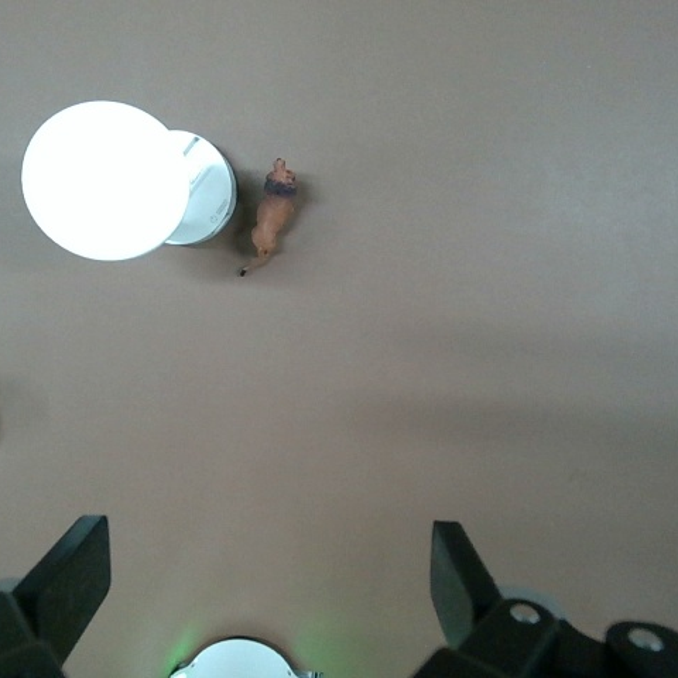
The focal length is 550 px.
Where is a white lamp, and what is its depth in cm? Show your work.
Position in the image: (117, 187)
Endpoints: (94, 258), (156, 121)
Size in pixels = √((156 - 94)² + (258 - 121)²) = 150 px
True size ≈ 11.1 cm
Depth = focal length × true size / size in pixels = 550 × 11.1 / 150 = 40.7 cm
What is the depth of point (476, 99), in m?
0.59
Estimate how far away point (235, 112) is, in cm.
59.3
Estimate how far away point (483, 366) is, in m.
0.64
